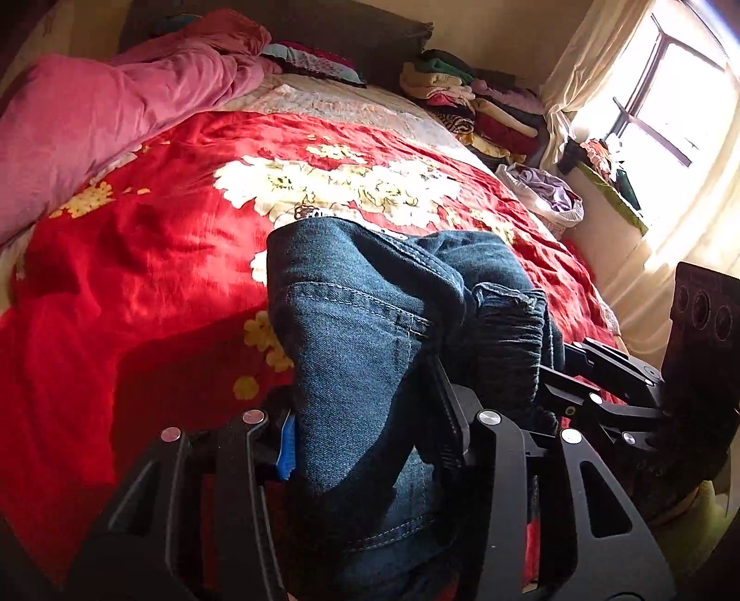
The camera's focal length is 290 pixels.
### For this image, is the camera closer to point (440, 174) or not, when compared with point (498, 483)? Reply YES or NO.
NO

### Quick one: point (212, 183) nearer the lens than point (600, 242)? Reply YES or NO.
YES

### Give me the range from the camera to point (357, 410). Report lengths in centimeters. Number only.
9.4

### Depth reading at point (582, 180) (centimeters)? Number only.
137.9

